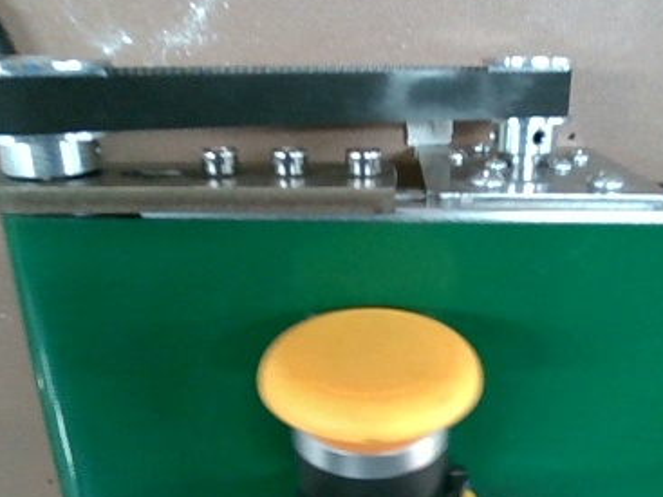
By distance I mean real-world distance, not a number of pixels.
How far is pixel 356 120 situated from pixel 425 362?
2.19 inches

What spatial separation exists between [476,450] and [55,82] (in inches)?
4.39

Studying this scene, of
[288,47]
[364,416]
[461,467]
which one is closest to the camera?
[364,416]

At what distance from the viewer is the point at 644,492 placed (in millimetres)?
149

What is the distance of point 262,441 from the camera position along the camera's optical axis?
0.153m

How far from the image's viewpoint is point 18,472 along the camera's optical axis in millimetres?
241

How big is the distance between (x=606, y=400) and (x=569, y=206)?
4.4 centimetres

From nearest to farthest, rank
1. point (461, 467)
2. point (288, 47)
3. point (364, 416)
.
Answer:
point (364, 416)
point (461, 467)
point (288, 47)

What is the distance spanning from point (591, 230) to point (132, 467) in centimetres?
11.2

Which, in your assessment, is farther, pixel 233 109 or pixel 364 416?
pixel 233 109

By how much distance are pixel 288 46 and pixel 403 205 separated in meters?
0.077

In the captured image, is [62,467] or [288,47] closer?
[62,467]

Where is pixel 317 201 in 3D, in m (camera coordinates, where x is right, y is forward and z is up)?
(-0.003, 0.137, 0.009)

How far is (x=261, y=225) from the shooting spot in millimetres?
138

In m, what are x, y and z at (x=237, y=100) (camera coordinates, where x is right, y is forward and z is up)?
(-0.019, 0.149, 0.030)

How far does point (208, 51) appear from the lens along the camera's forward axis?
197 mm

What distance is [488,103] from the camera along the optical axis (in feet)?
0.521

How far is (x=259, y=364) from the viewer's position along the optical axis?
0.147 meters

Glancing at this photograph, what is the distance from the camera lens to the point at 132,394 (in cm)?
15.2

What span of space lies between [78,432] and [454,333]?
0.281ft

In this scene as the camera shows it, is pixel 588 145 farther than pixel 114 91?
Yes

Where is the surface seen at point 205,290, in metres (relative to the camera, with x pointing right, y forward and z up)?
(-0.025, 0.143, -0.009)

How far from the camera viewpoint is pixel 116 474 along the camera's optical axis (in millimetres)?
158
